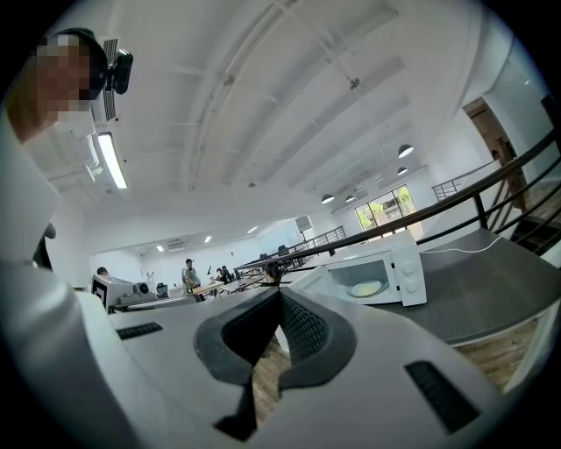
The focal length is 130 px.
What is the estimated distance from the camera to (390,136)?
11.830 feet

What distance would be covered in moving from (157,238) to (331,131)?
5797 mm

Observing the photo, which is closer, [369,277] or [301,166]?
[369,277]

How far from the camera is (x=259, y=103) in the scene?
2.044m

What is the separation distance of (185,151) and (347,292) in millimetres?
3367

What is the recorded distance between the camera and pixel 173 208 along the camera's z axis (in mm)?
3133

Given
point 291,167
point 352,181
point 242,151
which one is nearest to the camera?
point 242,151

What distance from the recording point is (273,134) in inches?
118.99

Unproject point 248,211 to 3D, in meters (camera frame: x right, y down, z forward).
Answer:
(-1.075, -0.398, 4.370)

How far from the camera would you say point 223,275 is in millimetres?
5098

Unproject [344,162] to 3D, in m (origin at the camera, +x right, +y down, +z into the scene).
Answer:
(2.657, -2.550, 4.947)

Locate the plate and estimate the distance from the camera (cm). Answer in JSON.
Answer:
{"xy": [365, 288], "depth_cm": 57.5}

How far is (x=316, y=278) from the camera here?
0.608 m

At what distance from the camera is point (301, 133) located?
3.281m

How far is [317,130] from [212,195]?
3.627 m

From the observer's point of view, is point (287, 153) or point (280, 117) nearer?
point (280, 117)

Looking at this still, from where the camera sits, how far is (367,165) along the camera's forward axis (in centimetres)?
533.2

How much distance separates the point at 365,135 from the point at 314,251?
4620 mm
